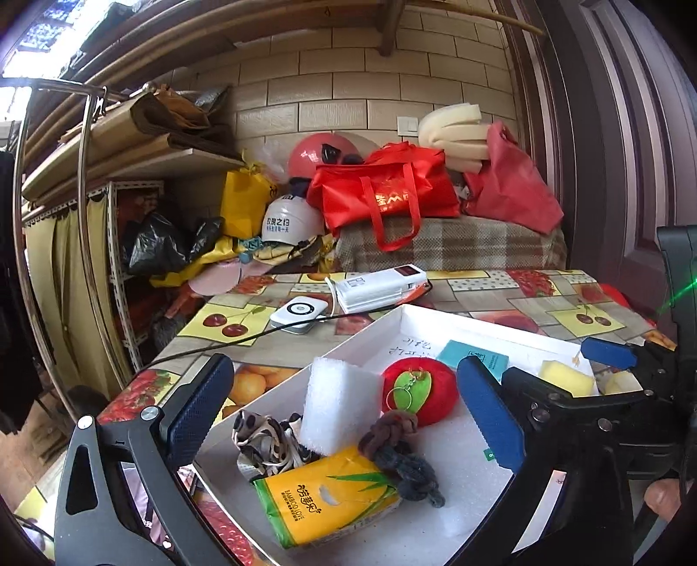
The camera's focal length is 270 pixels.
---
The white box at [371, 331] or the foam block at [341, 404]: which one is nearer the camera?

The foam block

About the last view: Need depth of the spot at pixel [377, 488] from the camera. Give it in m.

0.115 m

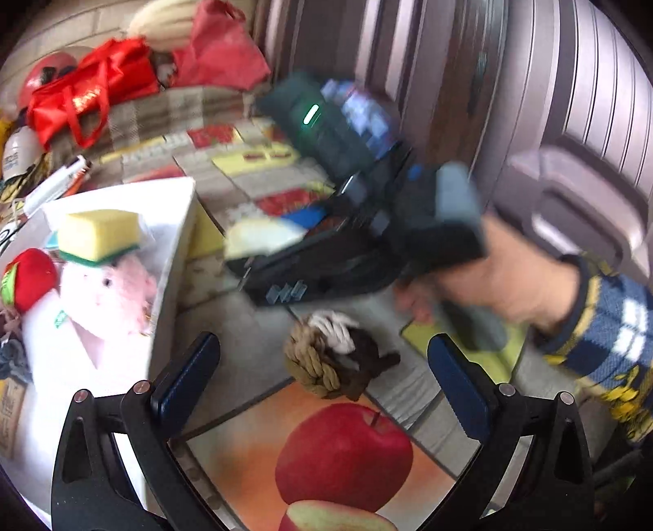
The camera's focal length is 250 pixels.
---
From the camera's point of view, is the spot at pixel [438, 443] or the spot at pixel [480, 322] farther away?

The spot at pixel [480, 322]

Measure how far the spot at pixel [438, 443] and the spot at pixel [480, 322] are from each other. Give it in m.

0.082 m

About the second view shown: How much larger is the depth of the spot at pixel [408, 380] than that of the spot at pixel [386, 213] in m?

0.050 m

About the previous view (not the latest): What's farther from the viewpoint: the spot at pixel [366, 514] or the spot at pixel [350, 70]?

The spot at pixel [350, 70]

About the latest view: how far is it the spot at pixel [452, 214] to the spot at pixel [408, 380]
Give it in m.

0.112 m

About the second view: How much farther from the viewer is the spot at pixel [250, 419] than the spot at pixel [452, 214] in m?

0.028 m

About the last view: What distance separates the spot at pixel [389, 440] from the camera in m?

0.115 m

